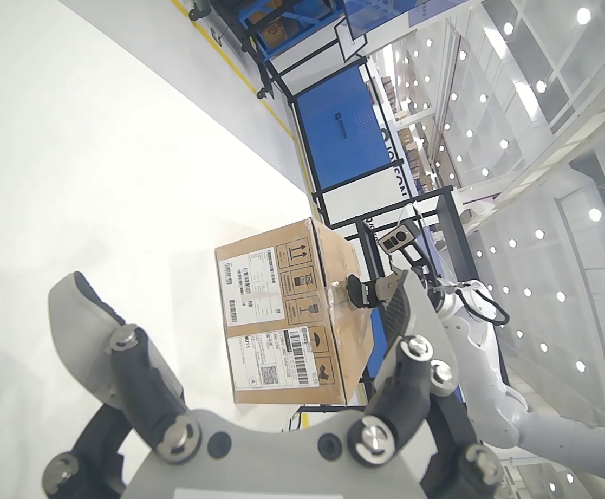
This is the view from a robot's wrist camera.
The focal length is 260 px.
Query: Camera-to-brown cardboard box at 292,325 range? Report lengths in m.
Result: 0.34 m
Query: How far back from the lens is point 449,55? Report lengths in m.
Result: 4.41 m
Query: how far away is point 340,393 from the camera in this shot
Report lengths in m.
Result: 0.30 m
Query: camera to point 132,371 distance pls
Report lengths in m.
Result: 0.06 m
Query: For this image, is the camera closer to point 355,68 or not, when compared with point 233,43?
Result: no
